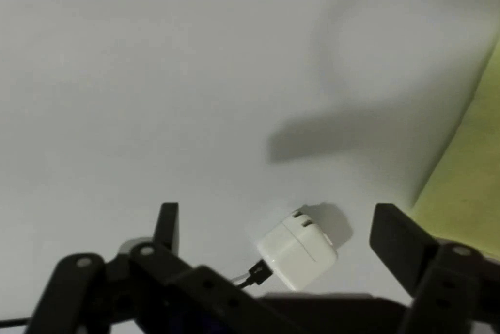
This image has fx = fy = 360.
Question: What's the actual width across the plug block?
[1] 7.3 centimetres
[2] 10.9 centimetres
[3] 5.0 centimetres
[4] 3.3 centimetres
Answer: 3

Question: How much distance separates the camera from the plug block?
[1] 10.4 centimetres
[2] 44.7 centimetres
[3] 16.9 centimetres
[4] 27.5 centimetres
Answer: 4

